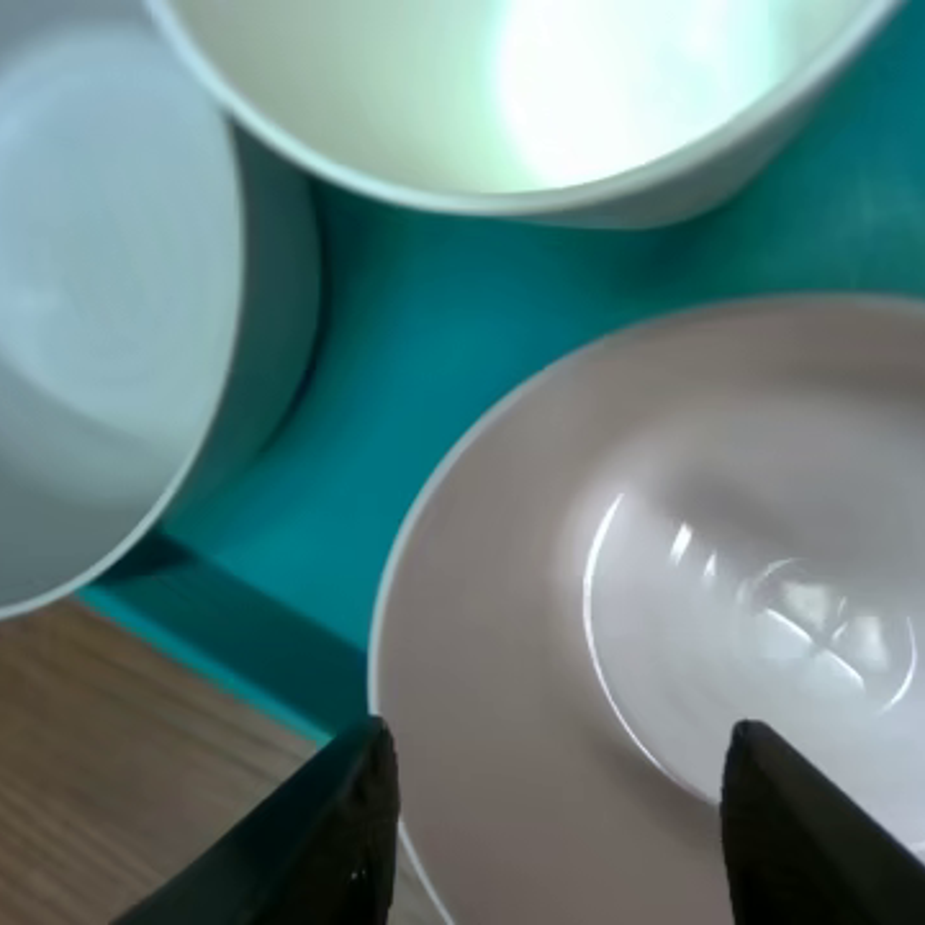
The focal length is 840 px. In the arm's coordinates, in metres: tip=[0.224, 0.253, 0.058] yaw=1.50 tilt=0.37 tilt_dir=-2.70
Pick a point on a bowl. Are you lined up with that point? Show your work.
Bowl: at (29, 335)
Where the gripper would land: (619, 610)
Gap right in the image ~ -0.130 m
Gap up in the image ~ 0.052 m
Image right, in the arm's axes = (cos(yaw), sin(yaw)) = (cos(1.50), sin(1.50)) = (0.071, 0.997)
Image up, in the arm's axes = (-sin(yaw), cos(yaw)) = (-0.997, 0.071)
Move = gap right * image right + gap up * image up = -0.130 * (0.071, 0.997) + 0.052 * (-0.997, 0.071) = (-0.061, -0.126) m
Target = tip + move = (0.224, 0.253) + (-0.061, -0.126) = (0.163, 0.127) m
Distance to move = sqrt((-0.061)**2 + (-0.126)**2) = 0.140 m
Lined up (within 0.02 m)? 0.140 >= 0.02, so no
